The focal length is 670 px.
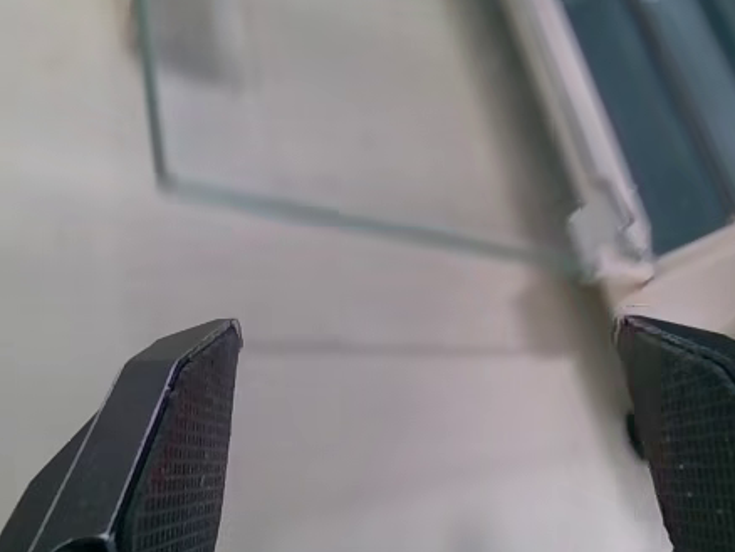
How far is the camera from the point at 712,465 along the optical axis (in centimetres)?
7.7

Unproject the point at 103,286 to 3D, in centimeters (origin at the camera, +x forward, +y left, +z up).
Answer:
(12.5, 5.1, -0.2)

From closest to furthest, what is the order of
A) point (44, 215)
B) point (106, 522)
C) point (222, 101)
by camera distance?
point (106, 522) → point (44, 215) → point (222, 101)

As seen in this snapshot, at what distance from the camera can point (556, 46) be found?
21.6 centimetres

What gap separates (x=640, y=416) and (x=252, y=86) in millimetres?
135

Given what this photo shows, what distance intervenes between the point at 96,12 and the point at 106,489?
0.443 ft

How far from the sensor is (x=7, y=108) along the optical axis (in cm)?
13.0

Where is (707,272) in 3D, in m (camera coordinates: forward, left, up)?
(0.178, -0.088, 0.001)

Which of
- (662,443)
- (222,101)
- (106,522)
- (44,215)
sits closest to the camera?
(106,522)

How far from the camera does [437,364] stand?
0.181 meters

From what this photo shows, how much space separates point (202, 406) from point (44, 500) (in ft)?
0.073

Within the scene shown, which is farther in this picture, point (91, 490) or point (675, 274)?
point (675, 274)

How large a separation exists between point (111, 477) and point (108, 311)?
0.068 metres

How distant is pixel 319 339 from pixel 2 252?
0.070m

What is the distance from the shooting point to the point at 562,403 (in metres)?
0.208

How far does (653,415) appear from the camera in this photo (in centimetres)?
9.2

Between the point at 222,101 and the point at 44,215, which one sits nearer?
the point at 44,215

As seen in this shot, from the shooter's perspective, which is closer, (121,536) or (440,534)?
(121,536)

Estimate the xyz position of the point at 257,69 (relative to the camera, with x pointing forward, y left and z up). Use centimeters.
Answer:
(19.1, 3.1, 5.9)

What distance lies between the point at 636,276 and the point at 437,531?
0.296 feet

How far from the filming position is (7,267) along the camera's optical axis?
115 millimetres

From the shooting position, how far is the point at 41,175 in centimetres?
12.8

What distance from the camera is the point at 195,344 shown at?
0.084 m
